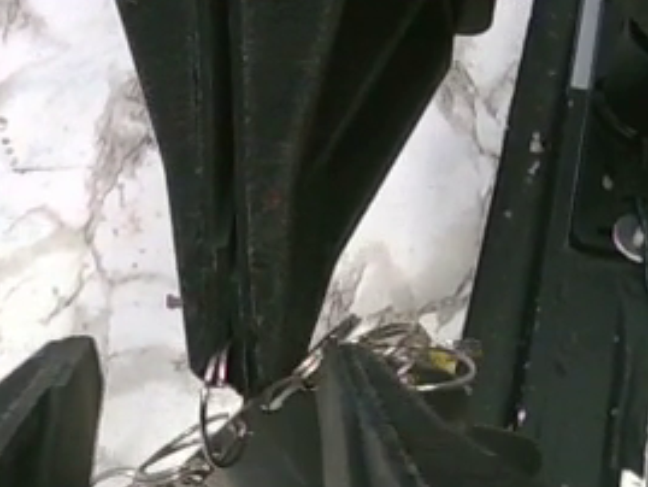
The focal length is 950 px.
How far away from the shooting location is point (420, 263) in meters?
0.482

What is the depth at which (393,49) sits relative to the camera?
0.553ft

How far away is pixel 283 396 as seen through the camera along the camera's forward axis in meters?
0.166

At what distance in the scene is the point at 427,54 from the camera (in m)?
0.181

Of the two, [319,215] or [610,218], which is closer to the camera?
[319,215]

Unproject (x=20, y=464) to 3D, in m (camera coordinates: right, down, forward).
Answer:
(-0.034, 0.025, 0.104)

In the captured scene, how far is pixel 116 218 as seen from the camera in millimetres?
491

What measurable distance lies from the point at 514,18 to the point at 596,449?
0.890ft

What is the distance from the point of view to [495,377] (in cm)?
45.2

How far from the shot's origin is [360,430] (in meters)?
0.121

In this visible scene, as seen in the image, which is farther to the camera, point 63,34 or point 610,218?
point 63,34

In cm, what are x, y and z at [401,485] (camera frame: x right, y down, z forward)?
(0.7, 2.3, 9.2)

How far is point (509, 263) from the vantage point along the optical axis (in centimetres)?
48.8

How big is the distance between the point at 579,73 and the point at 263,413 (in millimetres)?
443

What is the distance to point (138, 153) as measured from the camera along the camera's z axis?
0.515 metres

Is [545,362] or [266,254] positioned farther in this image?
[545,362]

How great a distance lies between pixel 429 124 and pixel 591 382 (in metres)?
0.168

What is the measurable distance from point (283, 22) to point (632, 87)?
1.304 ft

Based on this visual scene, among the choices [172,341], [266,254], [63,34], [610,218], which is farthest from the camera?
[63,34]

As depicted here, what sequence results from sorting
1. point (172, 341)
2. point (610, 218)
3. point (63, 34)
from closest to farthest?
point (172, 341), point (610, 218), point (63, 34)

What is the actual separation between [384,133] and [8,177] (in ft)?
1.220

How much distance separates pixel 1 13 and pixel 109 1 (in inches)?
2.66

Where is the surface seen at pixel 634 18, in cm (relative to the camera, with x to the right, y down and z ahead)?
(14.3, -10.4, 44.9)
